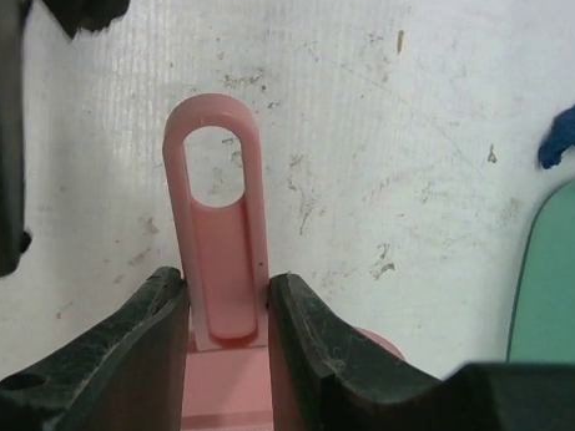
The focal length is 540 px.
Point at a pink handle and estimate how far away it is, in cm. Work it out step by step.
Location: (221, 232)
Endpoints: (177, 225), (263, 216)
Size in the image = sqrt((263 - 177)**2 + (225 - 216)**2) = 86 px
Real size ~ 2.1 cm
Distance from the camera = focal length * real size / size in the image = 540 * 2.1 / 86 = 13.2 cm
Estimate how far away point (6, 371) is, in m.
0.252
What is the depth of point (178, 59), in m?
0.258
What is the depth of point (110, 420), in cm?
6.6
